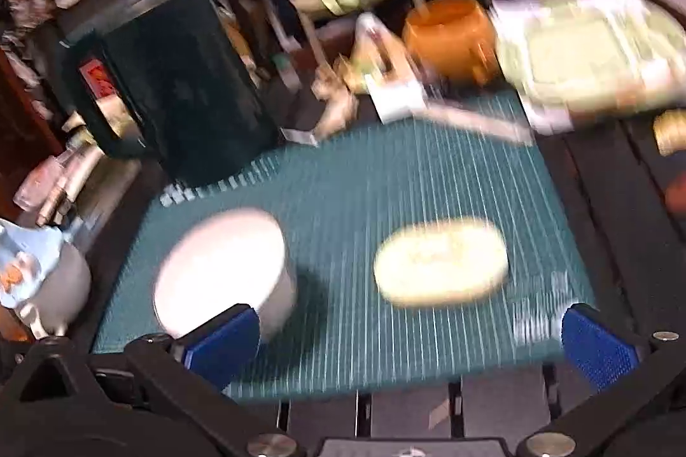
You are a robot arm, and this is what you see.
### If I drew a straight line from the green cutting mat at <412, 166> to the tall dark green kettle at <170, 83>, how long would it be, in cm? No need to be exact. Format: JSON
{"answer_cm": 27}

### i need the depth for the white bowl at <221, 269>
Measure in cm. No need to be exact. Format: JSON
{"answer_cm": 33}

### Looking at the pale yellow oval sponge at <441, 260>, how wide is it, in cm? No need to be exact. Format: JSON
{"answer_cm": 10}

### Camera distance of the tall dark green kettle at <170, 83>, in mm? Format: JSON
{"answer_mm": 441}

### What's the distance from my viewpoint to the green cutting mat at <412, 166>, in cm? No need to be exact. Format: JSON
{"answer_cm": 45}

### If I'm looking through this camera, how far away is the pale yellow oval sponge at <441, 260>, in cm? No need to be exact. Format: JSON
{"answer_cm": 34}

